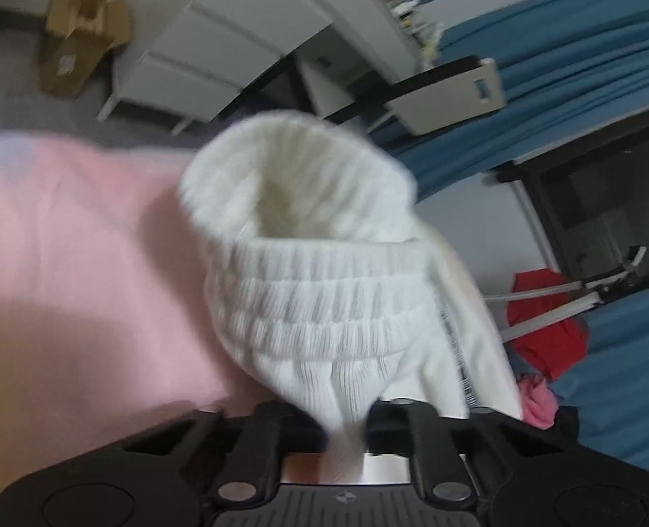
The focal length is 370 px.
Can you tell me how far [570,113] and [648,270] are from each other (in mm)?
876

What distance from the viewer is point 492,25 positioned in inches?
63.17

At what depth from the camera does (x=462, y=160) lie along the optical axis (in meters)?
1.680

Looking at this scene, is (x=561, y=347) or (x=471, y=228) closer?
(x=561, y=347)

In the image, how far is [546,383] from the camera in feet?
4.261

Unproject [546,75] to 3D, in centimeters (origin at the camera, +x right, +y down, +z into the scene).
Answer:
(112.8, -101.8, 148.8)

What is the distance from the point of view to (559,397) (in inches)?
52.39

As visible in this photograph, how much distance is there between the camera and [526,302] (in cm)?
128.8

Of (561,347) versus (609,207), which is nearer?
(561,347)

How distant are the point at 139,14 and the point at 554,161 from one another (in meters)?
1.932

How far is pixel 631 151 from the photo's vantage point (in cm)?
138.3

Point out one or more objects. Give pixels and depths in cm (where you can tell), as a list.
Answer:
- cardboard box [79,38]: 70.7 cm
- pink pastel bedsheet [73,249]
- red cloth [548,332]
- white garment [313,298]

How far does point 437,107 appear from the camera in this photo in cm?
119.9

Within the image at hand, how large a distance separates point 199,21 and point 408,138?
37.26 inches

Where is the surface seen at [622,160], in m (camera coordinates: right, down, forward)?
(1.546, -0.595, 1.414)

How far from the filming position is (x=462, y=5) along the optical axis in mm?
1540

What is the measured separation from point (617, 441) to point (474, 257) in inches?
47.74

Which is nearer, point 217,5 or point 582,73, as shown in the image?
point 217,5
